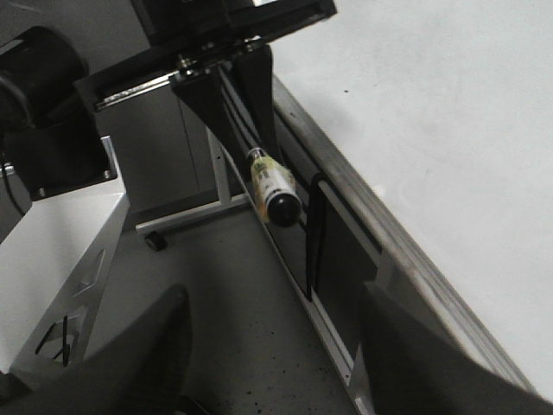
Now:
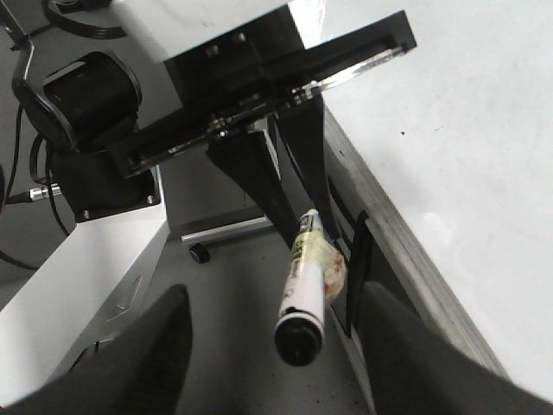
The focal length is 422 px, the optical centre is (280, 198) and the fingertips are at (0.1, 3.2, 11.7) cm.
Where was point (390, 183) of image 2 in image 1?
[338, 137]
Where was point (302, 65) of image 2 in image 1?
[254, 18]
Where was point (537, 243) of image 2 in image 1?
[465, 172]
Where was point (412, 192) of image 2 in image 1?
[359, 143]
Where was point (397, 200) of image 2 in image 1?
[346, 151]
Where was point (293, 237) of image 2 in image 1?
[249, 166]
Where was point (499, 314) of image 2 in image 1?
[439, 235]
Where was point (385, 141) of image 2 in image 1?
[332, 100]
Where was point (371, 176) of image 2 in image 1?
[321, 133]
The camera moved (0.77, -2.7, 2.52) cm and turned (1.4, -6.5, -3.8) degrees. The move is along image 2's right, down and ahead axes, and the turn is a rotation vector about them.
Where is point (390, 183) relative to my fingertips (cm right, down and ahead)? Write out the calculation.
Same point in image 1: (338, 137)
Lens distortion: small
Without the rotation = (338, 137) rotated by (-1.4, 6.5, 3.8) degrees = (391, 152)
Shift in y = 152 - 183 = -31 px
Pixels from centre = 152 - 198 = -46 px
Depth = (focal length * move down - pixels from centre * move ahead) / shift = (422 * (-2.7) - (-46) * 2.52) / (-31) = (-1139.4 - (-115.92)) / (-31) = -1023.48 / (-31) = 33.0 cm
Right of the camera = (x - centre x) * depth / focal length = (390 - 280) * 33.0 / 422 = 8.6 cm
Down from the camera = (y - centre y) * depth / focal length = (183 - 198) * 33.0 / 422 = -1.2 cm
Offset = (right, down, depth) - fingertips = (8.6, -1.2, 33.0) - (0.1, 3.2, 11.7) = (8.5, -4.4, 21.3) cm
Would closing now pinch that exact spot? no
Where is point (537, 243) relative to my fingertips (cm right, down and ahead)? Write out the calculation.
Same point in image 1: (465, 172)
Lens distortion: small
Without the rotation = (465, 172) rotated by (-1.4, 6.5, 3.8) degrees = (526, 196)
Shift in y = 196 - 243 = -47 px
Pixels from centre = 196 - 198 = -2 px
Depth = (focal length * move down - pixels from centre * move ahead) / shift = (422 * (-2.7) - (-2) * 2.52) / (-47) = (-1139.4 - (-5.04)) / (-47) = -1134.36 / (-47) = 24.1 cm
Right of the camera ≈ 14.5 cm
Down from the camera ≈ 2.5 cm
Offset = (right, down, depth) - fingertips = (14.5, 2.5, 24.1) - (0.1, 3.2, 11.7) = (14.4, -0.7, 12.4) cm
Would closing now pinch that exact spot? no
